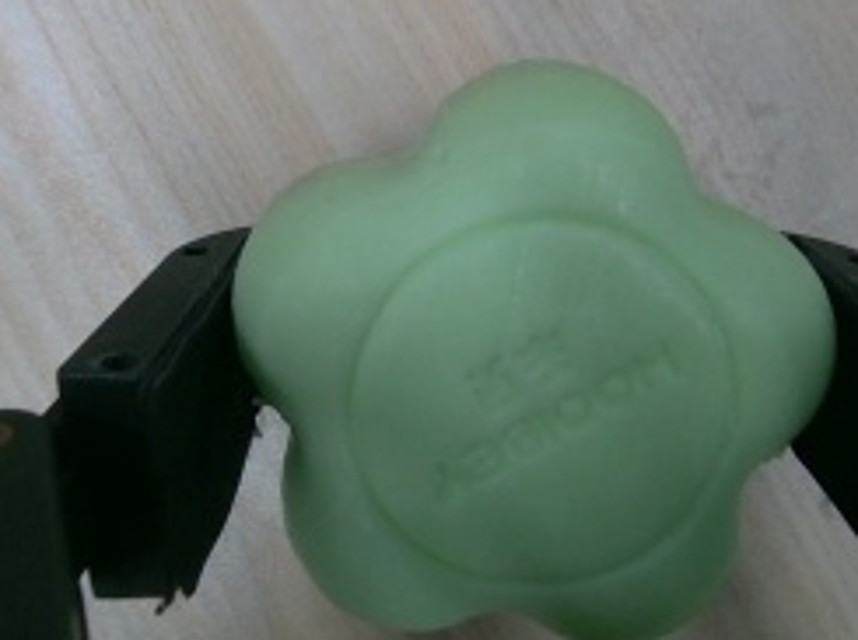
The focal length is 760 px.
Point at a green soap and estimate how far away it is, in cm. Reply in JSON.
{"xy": [537, 333], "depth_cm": 6.4}
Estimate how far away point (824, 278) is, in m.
0.084
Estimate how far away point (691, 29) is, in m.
0.117
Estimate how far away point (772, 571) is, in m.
0.118
